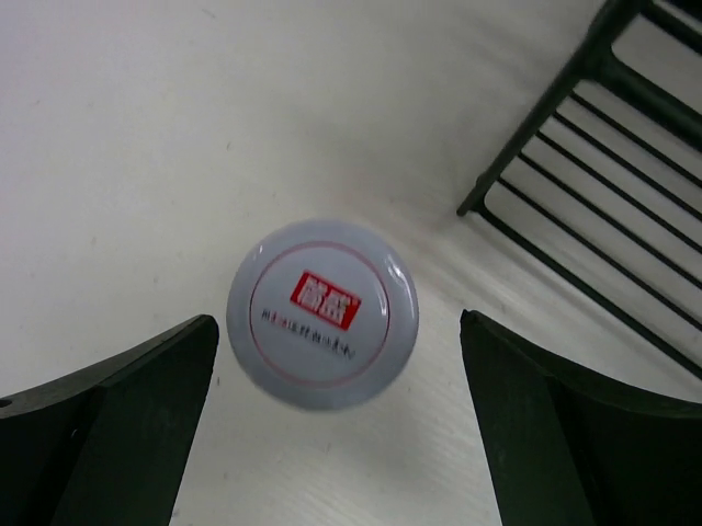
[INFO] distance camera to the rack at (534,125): 18.4 cm.
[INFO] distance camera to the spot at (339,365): 12.9 cm.
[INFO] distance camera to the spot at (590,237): 21.7 cm.
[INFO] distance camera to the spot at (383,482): 21.6 cm.
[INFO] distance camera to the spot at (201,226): 23.5 cm.
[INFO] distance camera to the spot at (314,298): 13.1 cm.
